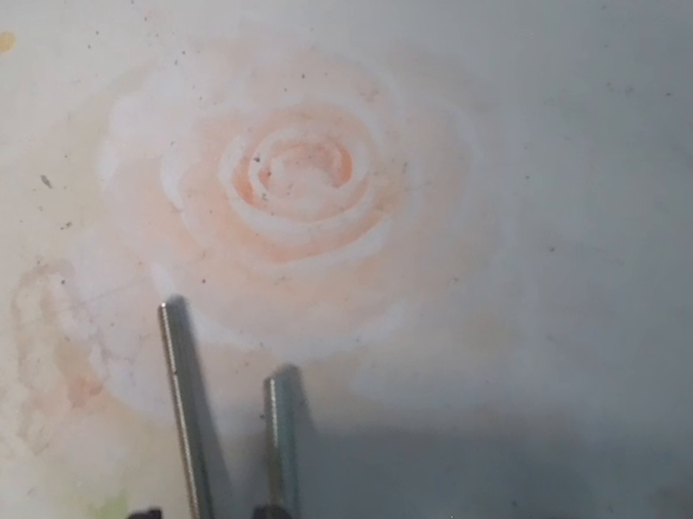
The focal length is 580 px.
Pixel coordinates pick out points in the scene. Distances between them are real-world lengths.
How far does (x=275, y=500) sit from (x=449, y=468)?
0.034m

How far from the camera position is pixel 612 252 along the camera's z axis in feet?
0.465

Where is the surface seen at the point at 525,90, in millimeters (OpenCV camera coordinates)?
(40, -38, 150)

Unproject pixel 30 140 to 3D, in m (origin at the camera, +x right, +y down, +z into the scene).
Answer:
(-0.079, -0.027, 0.131)

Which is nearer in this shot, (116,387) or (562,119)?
(116,387)

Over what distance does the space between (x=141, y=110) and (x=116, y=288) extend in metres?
0.043

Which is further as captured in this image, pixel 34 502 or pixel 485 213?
pixel 485 213

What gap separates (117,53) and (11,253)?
56 millimetres

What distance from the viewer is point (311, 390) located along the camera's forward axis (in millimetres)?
125

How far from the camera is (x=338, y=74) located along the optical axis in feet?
0.477

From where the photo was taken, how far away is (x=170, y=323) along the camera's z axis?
12.4 centimetres

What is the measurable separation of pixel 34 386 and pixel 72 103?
6.6 centimetres

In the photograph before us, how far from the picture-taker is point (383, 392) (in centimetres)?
12.8

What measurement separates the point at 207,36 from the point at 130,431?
92 mm

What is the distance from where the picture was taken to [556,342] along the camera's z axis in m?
0.135

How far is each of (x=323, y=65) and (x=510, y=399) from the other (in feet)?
0.264

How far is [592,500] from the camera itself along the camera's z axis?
0.423 feet

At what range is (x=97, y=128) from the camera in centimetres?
13.4

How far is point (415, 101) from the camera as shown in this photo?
0.146 meters

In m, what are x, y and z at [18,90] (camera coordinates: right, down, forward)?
(-0.085, -0.041, 0.134)
